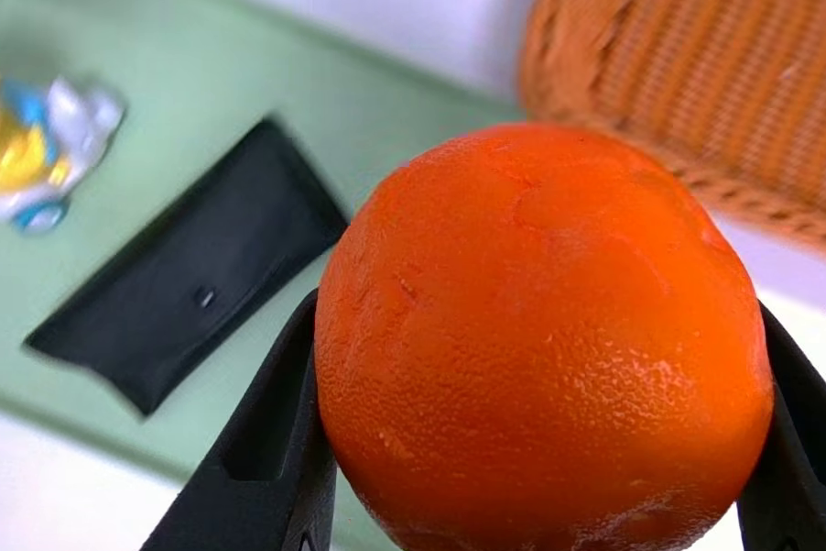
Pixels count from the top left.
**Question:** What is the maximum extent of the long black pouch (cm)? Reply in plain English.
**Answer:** Approximately 15.5 cm.

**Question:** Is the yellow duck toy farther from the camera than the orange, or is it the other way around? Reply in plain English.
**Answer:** Probably the yellow duck toy.

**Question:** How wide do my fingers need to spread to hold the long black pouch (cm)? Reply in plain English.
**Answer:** 6.6 cm, roughly.

